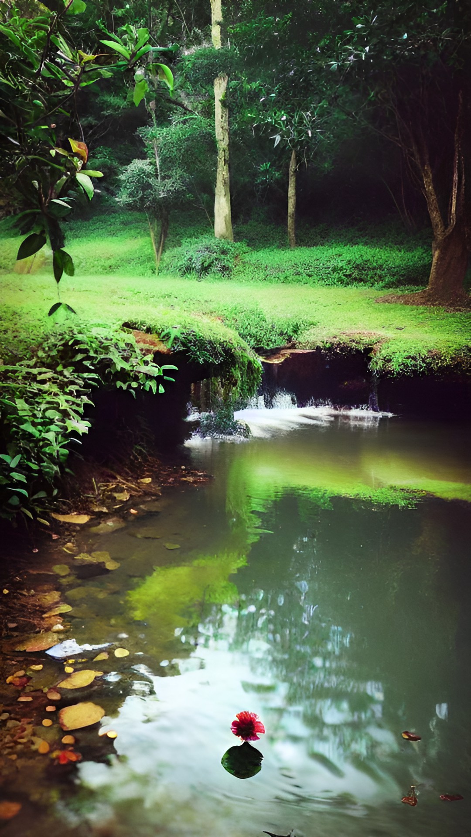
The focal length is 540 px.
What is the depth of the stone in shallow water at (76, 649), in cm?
148.3
